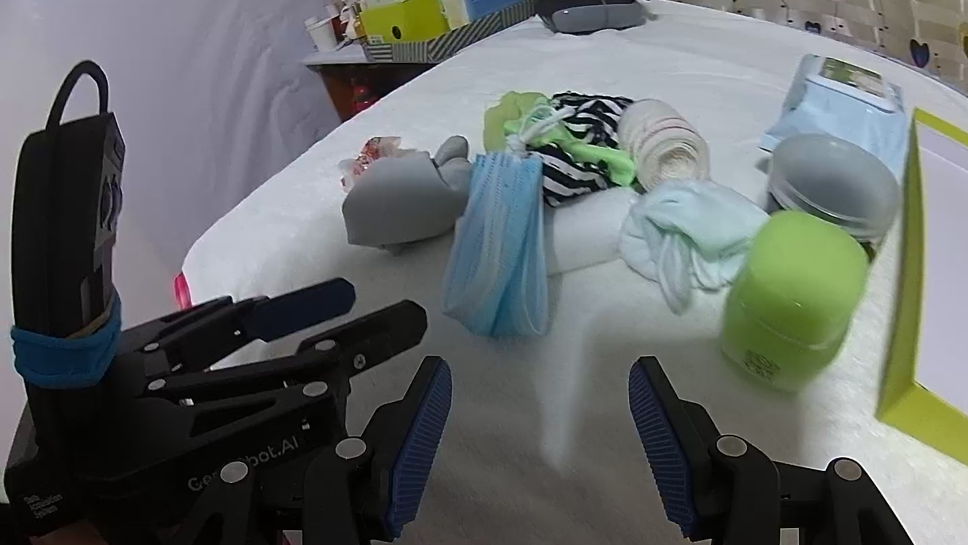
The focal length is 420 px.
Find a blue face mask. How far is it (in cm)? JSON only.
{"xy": [502, 255], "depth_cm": 17.4}
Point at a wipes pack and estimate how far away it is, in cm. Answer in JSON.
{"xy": [842, 103], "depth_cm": 18.0}
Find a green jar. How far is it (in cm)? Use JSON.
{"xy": [791, 302], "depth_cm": 11.6}
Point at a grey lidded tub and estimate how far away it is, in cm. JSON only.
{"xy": [835, 184], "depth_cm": 14.7}
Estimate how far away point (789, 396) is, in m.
0.147
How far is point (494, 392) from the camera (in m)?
0.178
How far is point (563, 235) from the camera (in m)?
0.207
